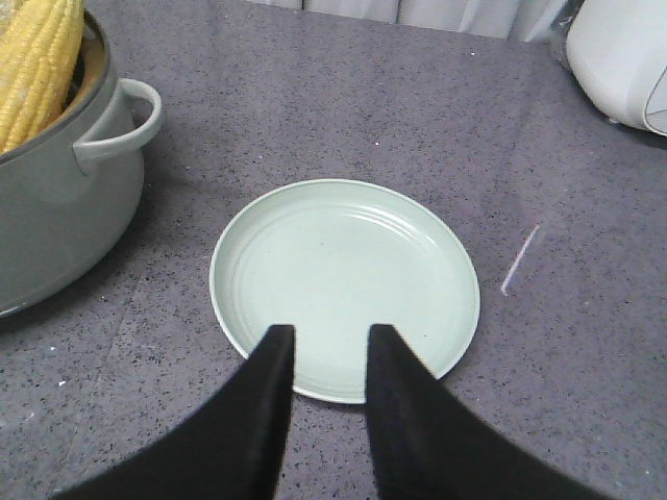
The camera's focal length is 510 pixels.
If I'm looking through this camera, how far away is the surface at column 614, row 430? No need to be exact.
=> 36cm
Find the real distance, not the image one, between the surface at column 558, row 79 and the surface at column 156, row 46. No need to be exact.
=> 49cm
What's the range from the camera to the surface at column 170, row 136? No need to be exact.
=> 50cm
